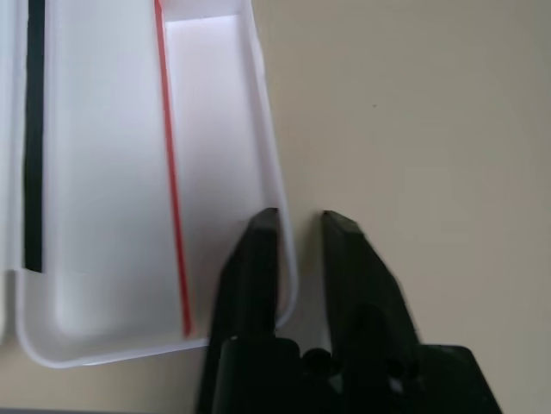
Q1. How far from the camera would you say pixel (71, 60) is?
A1. 5.1 in

Q2. In this picture, how far from the camera is pixel (226, 60)?
A2. 5.5 in

Q3. What's the depth to pixel (65, 65)?
A3. 5.0 in

Q4. Please verify whether the lens is less than 2 in from pixel (115, 139).
A4. no

Q5. What's the straight distance from pixel (71, 60) over to pixel (115, 139)?
A5. 1.5 in

Q6. Find the distance between pixel (485, 192) and the camera.
A6. 5.2 in

Q7. distance from camera to pixel (325, 157)?
A7. 5.1 in

Q8. depth from camera for pixel (105, 180)
A8. 4.7 in

